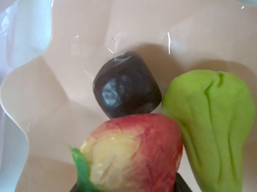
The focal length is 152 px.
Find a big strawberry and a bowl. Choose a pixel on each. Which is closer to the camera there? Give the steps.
Big strawberry: pixel (134, 158), depth ≈ 7.9 cm
Bowl: pixel (214, 22), depth ≈ 12.9 cm
Depths: 7.9 < 12.9
Answer: big strawberry
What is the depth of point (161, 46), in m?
0.156
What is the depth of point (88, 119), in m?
0.175
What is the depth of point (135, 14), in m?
0.143
